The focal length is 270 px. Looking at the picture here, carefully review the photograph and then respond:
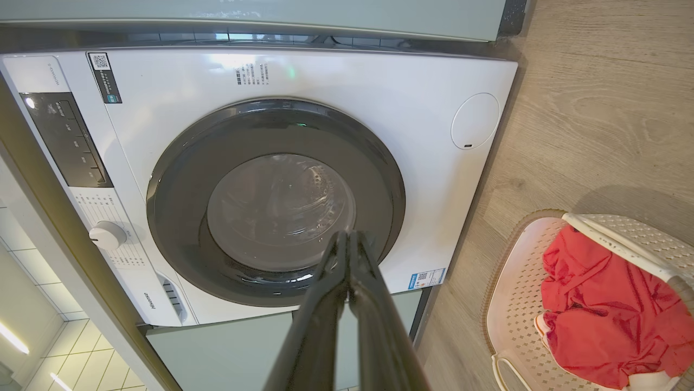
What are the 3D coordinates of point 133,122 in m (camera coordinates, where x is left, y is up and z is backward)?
(0.339, 0.113, -0.419)

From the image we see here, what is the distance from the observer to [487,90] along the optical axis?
1.711 feet

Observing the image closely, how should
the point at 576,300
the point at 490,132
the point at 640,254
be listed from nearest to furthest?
the point at 640,254 < the point at 576,300 < the point at 490,132

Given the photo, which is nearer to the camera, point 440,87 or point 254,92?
point 254,92

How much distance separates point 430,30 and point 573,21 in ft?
0.791

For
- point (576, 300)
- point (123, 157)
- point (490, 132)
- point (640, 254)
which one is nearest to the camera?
point (640, 254)

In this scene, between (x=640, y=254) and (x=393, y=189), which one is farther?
(x=393, y=189)

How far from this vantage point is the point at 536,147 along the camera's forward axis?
1.699 feet

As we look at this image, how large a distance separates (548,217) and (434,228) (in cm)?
33.3

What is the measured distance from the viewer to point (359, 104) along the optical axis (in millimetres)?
477

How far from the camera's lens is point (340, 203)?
0.589 m

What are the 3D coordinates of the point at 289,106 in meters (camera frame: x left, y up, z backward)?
(0.087, 0.135, -0.416)

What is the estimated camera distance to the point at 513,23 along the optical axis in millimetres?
484

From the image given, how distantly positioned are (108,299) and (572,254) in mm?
884

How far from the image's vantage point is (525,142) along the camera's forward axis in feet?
1.774

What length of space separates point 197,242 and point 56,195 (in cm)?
25.0

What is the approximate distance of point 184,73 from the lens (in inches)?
15.82

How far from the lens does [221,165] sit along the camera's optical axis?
18.31 inches

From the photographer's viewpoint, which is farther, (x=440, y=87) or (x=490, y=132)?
(x=490, y=132)

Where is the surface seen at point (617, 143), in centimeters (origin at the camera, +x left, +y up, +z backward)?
(-40.8, 7.4, -38.3)

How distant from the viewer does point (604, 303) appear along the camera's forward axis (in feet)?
1.146

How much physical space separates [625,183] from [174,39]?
705 millimetres

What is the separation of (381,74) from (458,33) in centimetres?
16.1
